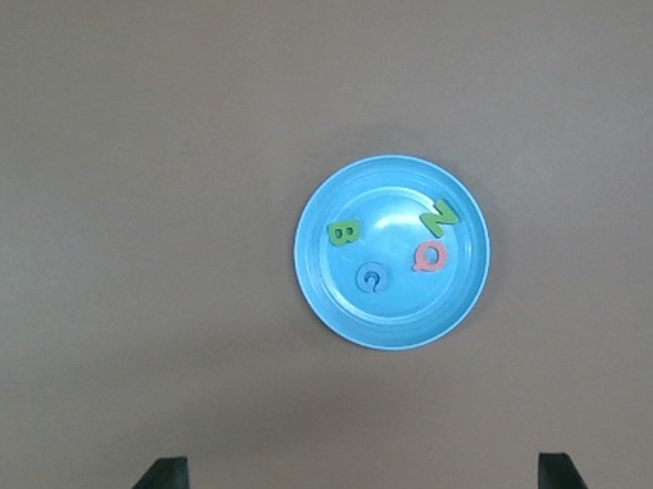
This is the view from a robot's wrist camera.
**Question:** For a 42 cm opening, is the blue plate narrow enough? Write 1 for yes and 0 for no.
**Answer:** 1

